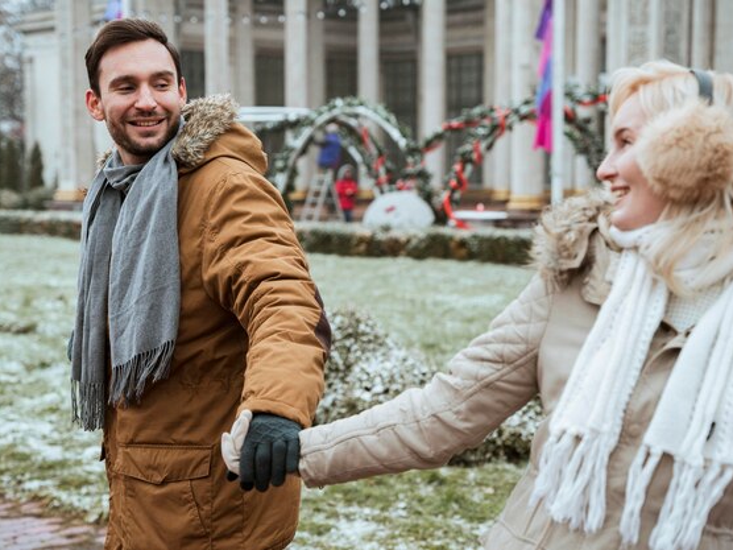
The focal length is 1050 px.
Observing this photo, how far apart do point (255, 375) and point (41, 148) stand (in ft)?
148

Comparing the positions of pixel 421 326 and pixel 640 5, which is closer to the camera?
pixel 421 326

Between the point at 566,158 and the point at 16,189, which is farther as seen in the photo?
the point at 16,189

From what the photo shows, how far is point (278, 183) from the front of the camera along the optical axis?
2068 centimetres

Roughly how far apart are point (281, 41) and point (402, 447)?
36.7 m

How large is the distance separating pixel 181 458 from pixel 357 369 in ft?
12.1

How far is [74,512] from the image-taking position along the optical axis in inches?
215

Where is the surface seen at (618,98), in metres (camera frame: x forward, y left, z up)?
(1.99, -0.47, 0.33)

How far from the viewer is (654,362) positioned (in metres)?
1.85

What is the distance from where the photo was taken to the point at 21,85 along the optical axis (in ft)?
176

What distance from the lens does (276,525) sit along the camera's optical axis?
2715mm

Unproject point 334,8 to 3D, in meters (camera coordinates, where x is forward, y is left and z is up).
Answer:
(35.39, 1.09, 8.94)

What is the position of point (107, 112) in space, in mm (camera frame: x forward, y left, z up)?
(2776, 685, 428)

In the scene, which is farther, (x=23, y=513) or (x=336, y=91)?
(x=336, y=91)

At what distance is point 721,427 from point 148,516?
4.92 feet

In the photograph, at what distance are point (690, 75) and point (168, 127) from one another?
1441mm

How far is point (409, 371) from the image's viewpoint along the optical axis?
21.0 feet

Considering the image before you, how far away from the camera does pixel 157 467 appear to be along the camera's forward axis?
264cm

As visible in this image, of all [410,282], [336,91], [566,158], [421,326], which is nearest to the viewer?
[421,326]

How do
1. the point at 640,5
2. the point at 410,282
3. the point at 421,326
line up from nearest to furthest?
1. the point at 421,326
2. the point at 410,282
3. the point at 640,5

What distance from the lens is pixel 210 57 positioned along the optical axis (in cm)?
3064

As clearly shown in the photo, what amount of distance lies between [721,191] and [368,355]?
4.65 metres

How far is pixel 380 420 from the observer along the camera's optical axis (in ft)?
7.05
